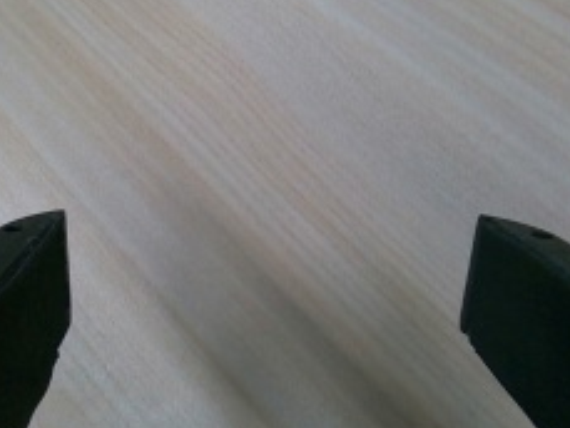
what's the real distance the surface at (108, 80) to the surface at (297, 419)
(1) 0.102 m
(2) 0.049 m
1
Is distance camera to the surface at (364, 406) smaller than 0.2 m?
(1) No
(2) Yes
2
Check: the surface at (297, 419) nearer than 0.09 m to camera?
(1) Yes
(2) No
2
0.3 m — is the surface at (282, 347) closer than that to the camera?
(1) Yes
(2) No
1
